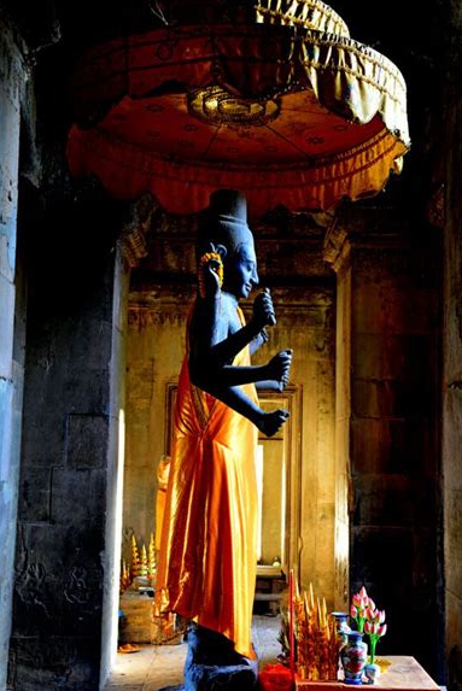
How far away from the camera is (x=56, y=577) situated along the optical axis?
755cm

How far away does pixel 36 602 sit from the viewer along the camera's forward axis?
7.52 m

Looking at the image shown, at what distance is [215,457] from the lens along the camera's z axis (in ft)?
18.3

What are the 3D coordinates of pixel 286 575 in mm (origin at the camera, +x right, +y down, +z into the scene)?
(802, 3331, 11523)

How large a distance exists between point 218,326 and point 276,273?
5998 millimetres

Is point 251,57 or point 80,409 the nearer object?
point 251,57

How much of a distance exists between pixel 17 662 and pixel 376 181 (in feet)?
17.7

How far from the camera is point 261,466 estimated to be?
11.2 meters

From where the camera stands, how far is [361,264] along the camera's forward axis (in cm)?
824

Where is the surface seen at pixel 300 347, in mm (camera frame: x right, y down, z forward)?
(1024, 36, 11713)

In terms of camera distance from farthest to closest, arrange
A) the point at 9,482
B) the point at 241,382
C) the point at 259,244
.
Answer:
1. the point at 259,244
2. the point at 9,482
3. the point at 241,382

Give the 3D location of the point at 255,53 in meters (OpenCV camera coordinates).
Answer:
(0.13, -1.56, 4.30)

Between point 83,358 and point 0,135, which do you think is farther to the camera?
point 83,358

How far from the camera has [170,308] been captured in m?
11.6

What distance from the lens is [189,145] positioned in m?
6.58

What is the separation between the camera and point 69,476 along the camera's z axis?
766 centimetres

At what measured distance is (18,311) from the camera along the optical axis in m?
7.63

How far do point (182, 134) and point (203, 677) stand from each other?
4019 mm

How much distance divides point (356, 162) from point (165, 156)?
1596 millimetres

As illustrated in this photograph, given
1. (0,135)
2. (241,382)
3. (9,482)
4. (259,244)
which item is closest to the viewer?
(0,135)

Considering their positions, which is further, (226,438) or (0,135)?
(226,438)

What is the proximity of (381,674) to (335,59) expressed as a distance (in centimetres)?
385

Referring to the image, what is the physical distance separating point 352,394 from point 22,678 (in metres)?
4.15
